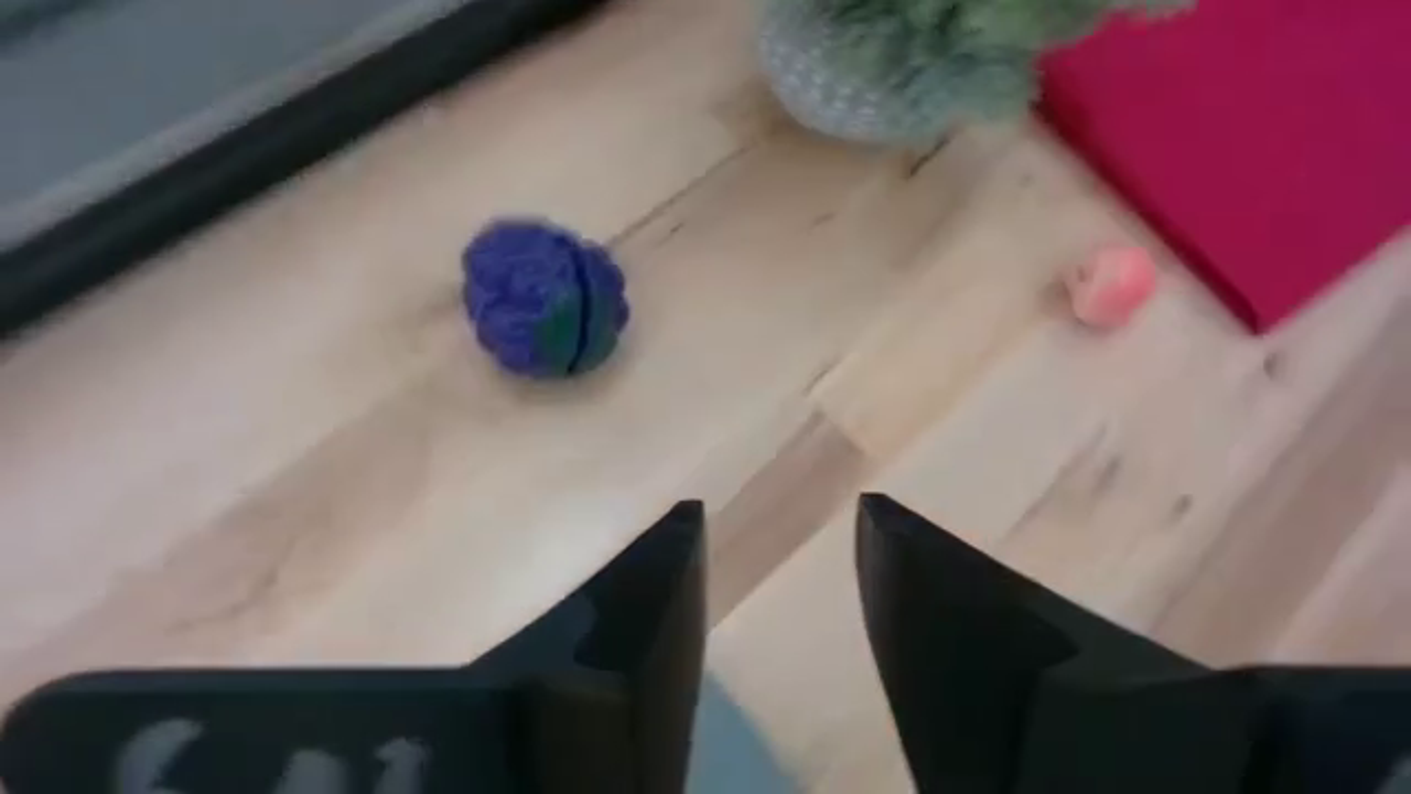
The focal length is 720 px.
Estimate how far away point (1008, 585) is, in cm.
7.4
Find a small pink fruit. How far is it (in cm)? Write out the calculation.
Position in the image: (1112, 285)
Edge pixels: (1087, 261), (1137, 311)
Apparent size = √((1137 − 1087)² + (311 − 261)²) = 71 px
Physical size ≈ 2.5 cm
Distance = focal length × physical size ÷ apparent size = 720 × 2.5 ÷ 71 = 25.4 cm
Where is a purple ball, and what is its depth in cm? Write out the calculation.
Position in the image: (543, 298)
Edge pixels: (464, 298), (625, 298)
Apparent size = 625 − 464 = 161 px
Physical size ≈ 5.0 cm
Distance = focal length × physical size ÷ apparent size = 720 × 5.0 ÷ 161 = 22.4 cm
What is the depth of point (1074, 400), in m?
0.263
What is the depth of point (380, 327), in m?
0.251
